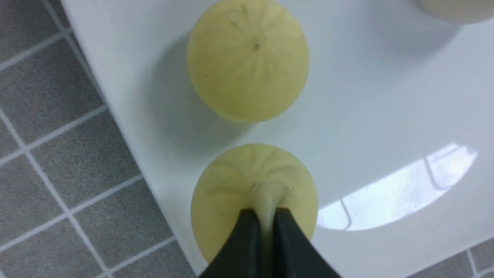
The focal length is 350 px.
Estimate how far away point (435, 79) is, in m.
0.192
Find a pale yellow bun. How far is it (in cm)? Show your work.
Location: (247, 58)
Endpoints: (186, 61), (309, 61)
Size in the image = 309 - 186 = 123 px
True size ≈ 5.0 cm
Distance from the camera = focal length × true size / size in the image = 350 × 5.0 / 123 = 14.2 cm
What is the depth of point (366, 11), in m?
0.179
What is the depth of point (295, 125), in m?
0.181
